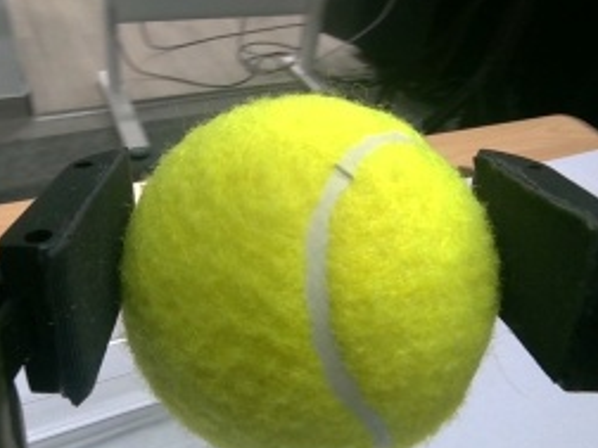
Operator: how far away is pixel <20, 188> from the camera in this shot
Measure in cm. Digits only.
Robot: 143.1
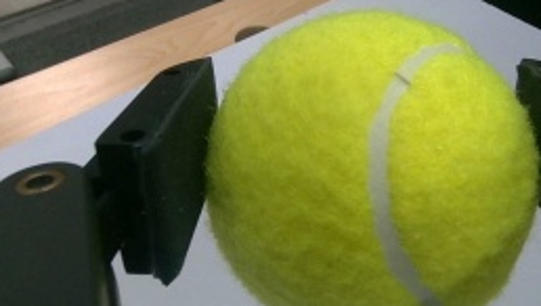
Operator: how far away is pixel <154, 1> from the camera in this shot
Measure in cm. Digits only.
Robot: 185.1
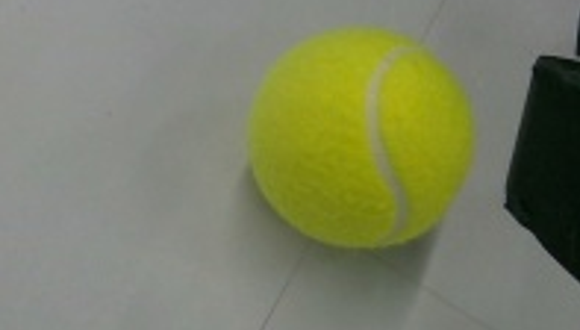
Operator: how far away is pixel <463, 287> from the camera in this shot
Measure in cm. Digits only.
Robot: 22.7
